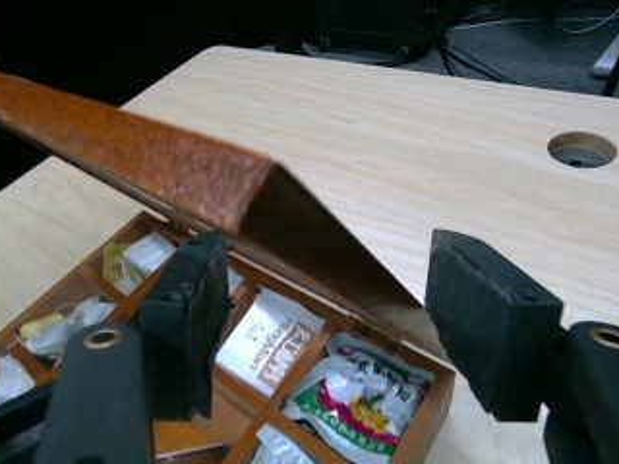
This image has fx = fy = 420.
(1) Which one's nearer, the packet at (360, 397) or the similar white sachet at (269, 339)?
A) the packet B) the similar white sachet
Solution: A
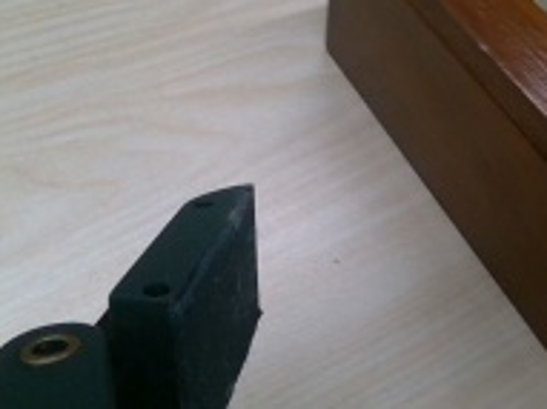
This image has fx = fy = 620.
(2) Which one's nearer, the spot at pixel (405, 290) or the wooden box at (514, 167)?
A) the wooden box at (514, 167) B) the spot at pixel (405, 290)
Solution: A
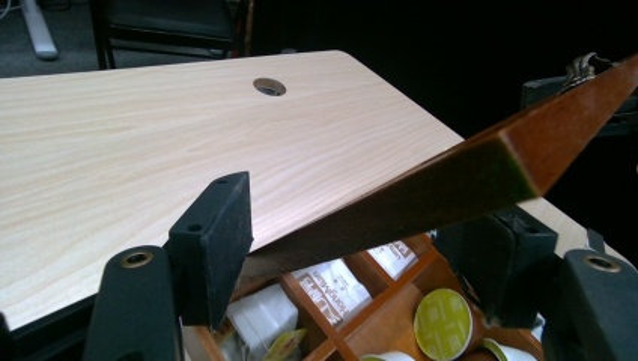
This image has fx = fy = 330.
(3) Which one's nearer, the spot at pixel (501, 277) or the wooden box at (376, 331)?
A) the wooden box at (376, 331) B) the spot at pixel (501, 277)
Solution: B
